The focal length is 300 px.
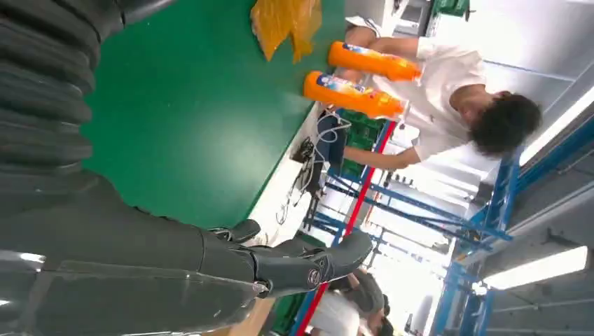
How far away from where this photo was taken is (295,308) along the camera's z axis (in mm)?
2246

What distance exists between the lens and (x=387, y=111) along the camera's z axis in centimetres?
78.4

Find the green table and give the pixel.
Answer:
(189, 118)

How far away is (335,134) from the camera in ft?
3.734

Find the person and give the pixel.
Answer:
[448,104]
